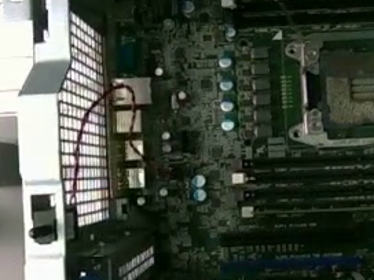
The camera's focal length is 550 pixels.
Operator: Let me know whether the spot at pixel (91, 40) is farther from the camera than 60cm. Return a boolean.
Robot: false
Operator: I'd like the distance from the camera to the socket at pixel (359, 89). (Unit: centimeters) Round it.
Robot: about 35cm
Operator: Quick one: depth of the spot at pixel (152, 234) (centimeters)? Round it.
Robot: about 36cm
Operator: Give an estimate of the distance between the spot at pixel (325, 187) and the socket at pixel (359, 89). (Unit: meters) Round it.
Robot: about 0.07m
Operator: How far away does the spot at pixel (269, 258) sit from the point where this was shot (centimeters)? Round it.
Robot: about 36cm
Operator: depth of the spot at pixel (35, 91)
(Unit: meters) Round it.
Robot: about 0.23m
